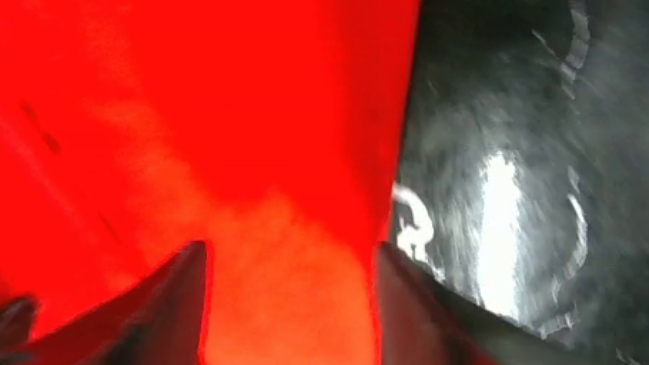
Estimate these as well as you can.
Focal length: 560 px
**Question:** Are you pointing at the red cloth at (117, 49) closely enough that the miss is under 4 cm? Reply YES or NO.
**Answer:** NO

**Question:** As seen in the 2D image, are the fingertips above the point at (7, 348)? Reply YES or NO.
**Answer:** YES

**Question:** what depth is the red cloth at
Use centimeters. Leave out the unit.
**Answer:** 14.2

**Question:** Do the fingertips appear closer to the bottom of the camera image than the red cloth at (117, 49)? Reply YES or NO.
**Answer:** YES

